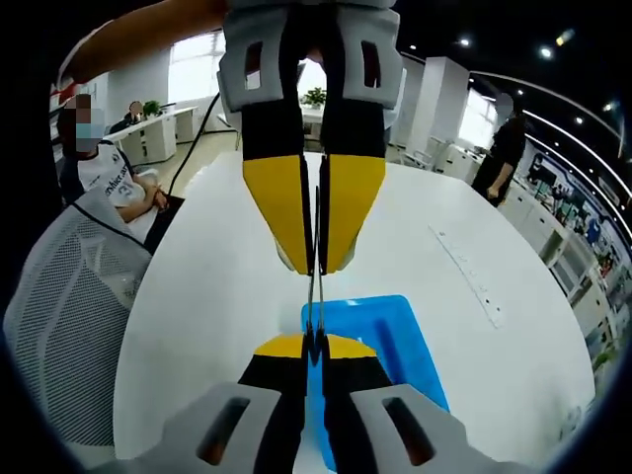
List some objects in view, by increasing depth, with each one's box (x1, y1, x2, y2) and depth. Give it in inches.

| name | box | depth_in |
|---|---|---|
| blue plastic tray | [307, 295, 449, 471] | 9.4 |
| white desk cabinet | [145, 117, 176, 162] | 88.6 |
| white desk cabinet | [434, 145, 480, 184] | 101.0 |
| green potted plant | [303, 87, 326, 109] | 102.5 |
| white desk cabinet | [175, 109, 203, 143] | 118.0 |

